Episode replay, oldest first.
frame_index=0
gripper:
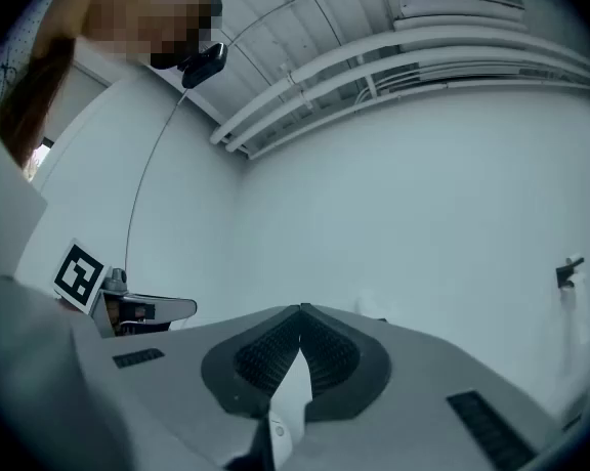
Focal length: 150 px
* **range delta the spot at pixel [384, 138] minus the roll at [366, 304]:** 192 millimetres
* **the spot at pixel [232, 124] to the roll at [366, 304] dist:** 1519 millimetres
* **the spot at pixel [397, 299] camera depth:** 562 millimetres
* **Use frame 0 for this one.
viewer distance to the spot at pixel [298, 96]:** 865 millimetres
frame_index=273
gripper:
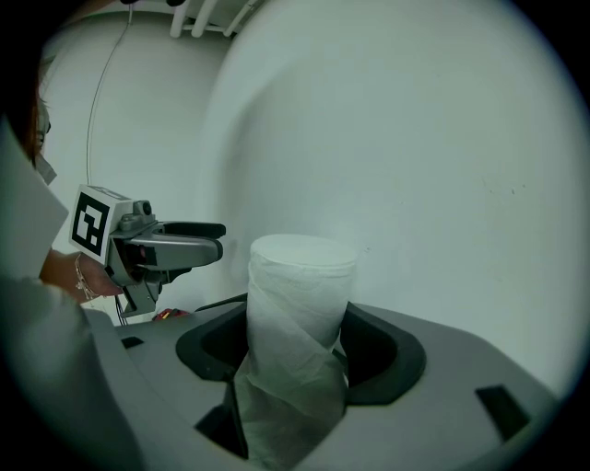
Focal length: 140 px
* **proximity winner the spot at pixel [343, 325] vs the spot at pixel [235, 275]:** The spot at pixel [343, 325]
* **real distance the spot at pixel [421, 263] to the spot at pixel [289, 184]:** 123 millimetres
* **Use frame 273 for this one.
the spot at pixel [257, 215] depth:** 174 millimetres
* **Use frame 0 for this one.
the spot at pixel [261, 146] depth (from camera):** 1517 millimetres
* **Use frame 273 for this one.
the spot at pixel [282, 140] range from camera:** 132 millimetres
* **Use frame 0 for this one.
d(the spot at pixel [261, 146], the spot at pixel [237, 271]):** 1302 millimetres
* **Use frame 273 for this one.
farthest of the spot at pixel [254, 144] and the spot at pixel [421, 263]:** The spot at pixel [254, 144]
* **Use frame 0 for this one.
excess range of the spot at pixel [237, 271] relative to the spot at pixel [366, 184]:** 380 millimetres
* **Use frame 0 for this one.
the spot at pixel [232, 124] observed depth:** 1052 millimetres
